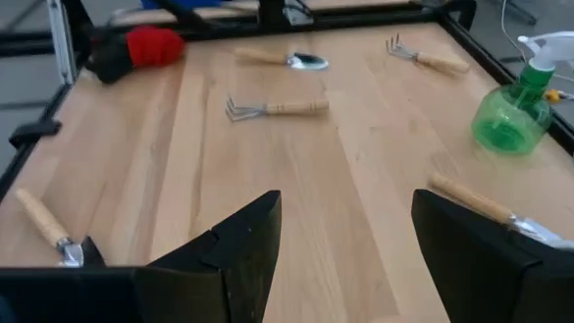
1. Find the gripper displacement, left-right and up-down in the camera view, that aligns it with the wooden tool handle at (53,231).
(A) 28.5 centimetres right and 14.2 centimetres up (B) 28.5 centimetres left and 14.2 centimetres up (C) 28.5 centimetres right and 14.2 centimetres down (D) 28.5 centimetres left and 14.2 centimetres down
D
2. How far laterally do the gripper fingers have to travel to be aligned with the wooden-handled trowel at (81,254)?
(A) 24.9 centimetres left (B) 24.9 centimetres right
A
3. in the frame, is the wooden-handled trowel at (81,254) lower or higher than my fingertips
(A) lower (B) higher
A
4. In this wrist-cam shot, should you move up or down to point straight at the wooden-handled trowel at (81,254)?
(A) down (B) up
A
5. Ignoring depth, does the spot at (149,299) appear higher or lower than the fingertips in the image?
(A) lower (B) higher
A
